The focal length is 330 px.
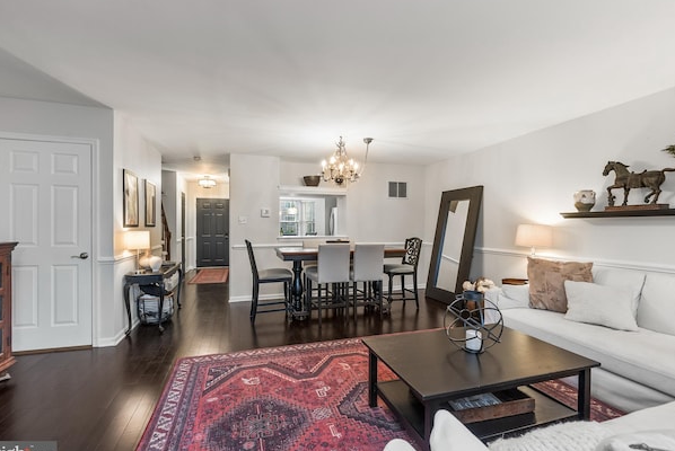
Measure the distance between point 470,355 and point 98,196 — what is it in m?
3.54

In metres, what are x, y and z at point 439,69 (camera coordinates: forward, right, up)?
(2.40, 0.75, 1.15)

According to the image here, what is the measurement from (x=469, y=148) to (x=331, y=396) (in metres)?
3.97

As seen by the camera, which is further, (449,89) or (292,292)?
(292,292)

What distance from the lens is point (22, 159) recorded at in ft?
9.89

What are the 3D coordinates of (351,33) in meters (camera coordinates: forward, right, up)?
(1.95, 0.08, 1.15)

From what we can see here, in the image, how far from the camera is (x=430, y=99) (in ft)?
9.69

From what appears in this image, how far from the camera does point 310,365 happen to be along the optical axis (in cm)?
277

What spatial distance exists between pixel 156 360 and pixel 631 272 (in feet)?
13.8

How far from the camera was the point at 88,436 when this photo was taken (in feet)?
6.09

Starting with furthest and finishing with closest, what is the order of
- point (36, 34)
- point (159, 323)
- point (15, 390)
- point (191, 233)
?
point (191, 233) → point (159, 323) → point (15, 390) → point (36, 34)

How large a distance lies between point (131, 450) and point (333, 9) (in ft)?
8.49

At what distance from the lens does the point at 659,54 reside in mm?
2187

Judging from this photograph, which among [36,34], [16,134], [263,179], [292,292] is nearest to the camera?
[36,34]

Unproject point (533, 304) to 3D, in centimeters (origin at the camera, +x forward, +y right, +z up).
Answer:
(306, 184, -75)

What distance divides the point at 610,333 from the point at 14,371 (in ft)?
15.1

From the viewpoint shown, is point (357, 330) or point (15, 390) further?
point (357, 330)

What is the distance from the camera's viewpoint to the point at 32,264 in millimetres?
3042

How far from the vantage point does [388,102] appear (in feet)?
9.84

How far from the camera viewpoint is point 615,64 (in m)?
2.32

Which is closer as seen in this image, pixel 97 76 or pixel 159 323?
pixel 97 76

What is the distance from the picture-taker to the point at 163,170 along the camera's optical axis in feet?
22.0

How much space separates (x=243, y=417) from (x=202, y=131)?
3.19 meters
